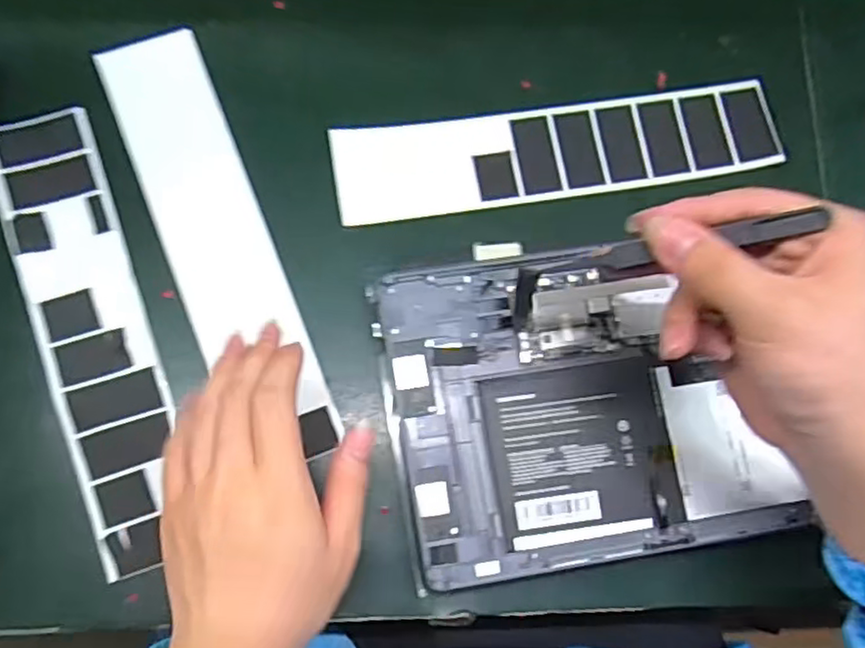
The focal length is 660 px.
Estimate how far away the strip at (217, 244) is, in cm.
37.8
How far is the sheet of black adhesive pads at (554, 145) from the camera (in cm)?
39.9
